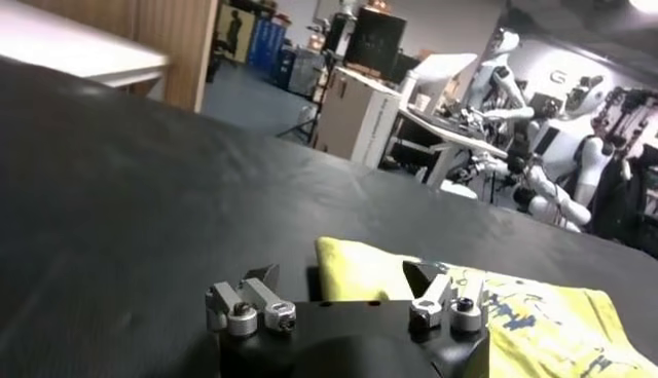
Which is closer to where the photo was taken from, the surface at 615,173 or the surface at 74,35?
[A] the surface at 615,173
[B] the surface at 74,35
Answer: B
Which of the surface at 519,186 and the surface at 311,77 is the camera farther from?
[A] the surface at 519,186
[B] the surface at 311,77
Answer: B
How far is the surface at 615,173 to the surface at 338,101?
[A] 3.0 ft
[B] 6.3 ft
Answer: B
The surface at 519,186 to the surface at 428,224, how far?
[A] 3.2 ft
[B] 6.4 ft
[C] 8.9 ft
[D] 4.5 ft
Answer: B
